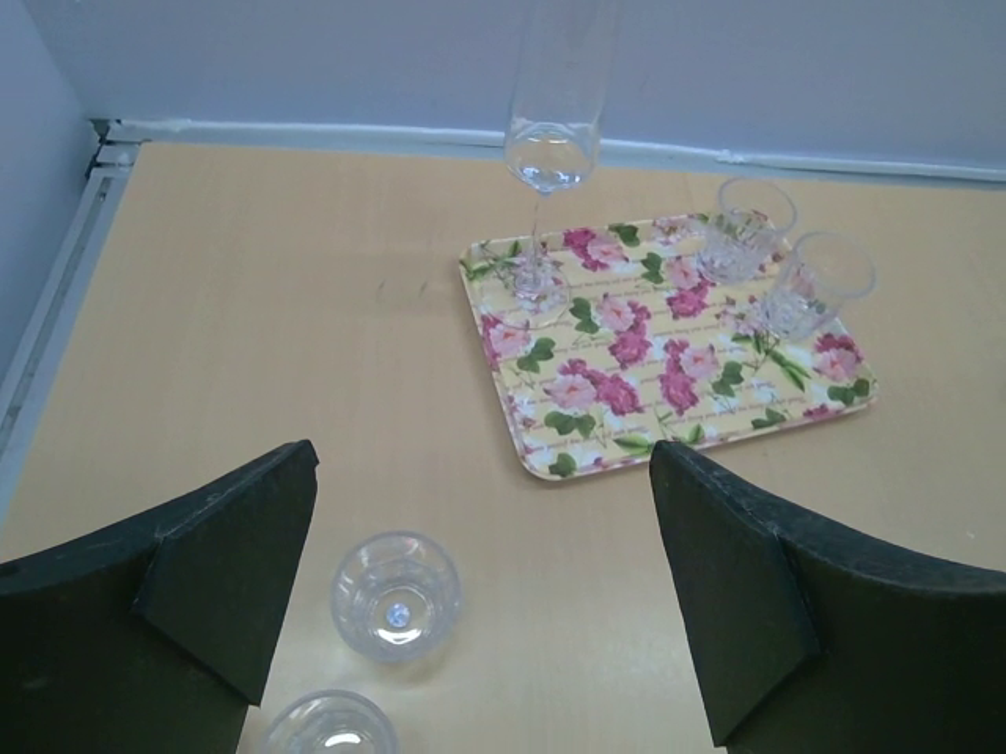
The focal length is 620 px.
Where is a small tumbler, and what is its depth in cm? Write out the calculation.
Position in the image: (829, 270)
Edges: (791, 254), (835, 316)
Size in pixels = √((835 − 791)² + (316 − 254)²) = 76 px
Physical size ≈ 6.0 cm
Depth = focal length × physical size / size in pixels = 620 × 6.0 / 76 = 48.9 cm
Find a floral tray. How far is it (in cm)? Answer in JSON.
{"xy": [657, 354], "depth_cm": 48.1}
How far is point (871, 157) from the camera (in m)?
0.649
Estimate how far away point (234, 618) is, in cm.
10.6
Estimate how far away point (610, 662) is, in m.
0.367
